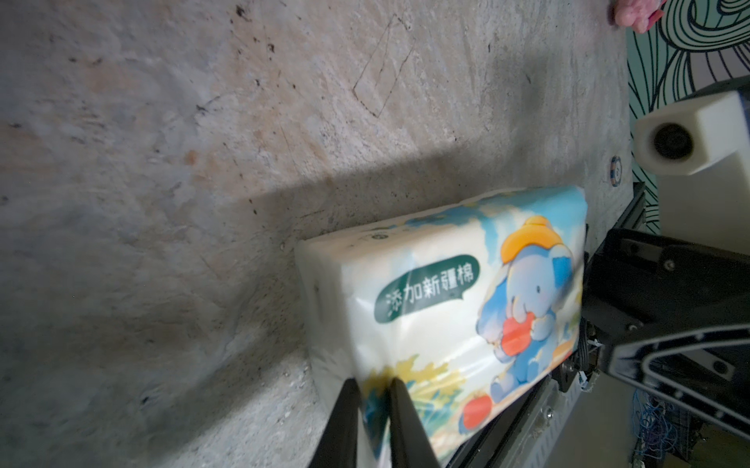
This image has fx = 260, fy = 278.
TCP to the blue cartoon elephant along tool axis = 2.7 cm
claw alignment to the blue cartoon elephant = 6.5 cm to the right and 0.7 cm up
